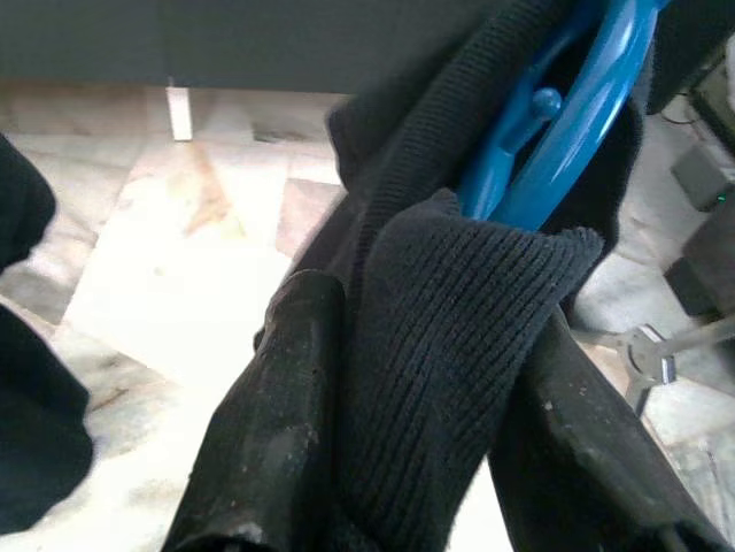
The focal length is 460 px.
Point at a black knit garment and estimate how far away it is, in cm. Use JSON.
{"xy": [463, 292], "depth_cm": 6.0}
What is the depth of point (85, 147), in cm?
89.8
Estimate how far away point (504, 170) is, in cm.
8.8
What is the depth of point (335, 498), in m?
0.061
